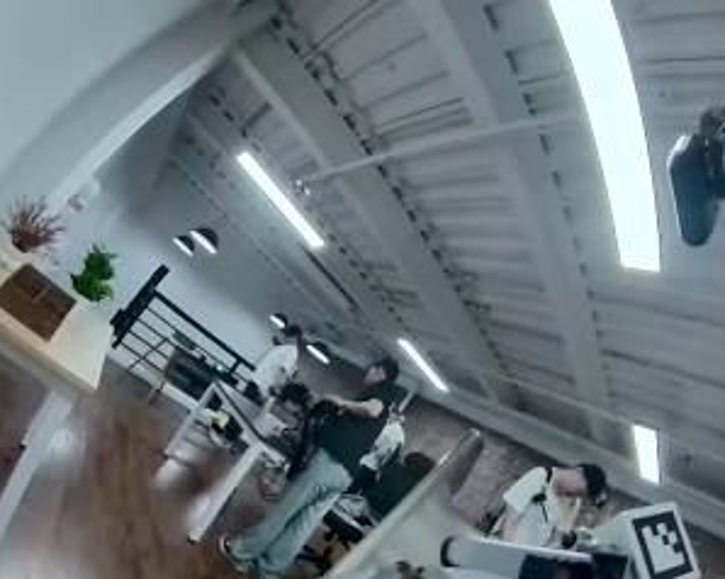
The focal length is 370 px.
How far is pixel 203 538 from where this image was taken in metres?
1.714

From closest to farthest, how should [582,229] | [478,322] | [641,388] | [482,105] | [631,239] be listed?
[631,239]
[482,105]
[582,229]
[641,388]
[478,322]

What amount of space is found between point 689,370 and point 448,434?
3096 millimetres

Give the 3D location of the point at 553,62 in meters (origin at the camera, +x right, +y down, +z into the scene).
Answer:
(0.880, -1.179, 1.627)

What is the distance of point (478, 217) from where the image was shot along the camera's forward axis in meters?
2.922

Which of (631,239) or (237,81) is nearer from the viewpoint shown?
(631,239)

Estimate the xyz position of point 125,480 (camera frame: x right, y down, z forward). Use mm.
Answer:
(-1421, 1011, 1795)

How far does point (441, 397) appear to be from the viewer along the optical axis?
194.77 inches

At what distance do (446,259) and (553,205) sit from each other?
1589mm

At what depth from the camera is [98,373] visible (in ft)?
3.161

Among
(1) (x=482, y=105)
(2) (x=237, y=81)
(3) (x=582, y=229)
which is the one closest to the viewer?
(1) (x=482, y=105)

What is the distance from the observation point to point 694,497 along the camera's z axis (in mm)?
2472

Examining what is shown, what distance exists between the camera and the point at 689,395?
2.312 metres

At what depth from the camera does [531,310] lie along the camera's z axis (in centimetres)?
327.8

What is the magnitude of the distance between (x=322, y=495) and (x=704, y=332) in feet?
9.061

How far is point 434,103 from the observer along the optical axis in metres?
2.380

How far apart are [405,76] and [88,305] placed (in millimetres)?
2194

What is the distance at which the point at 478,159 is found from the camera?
249.6 centimetres

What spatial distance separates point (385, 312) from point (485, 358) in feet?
5.397

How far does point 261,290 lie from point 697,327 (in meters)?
5.341

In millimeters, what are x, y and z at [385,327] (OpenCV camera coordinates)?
(328, 537, 5348)

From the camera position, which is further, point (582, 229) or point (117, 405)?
point (117, 405)
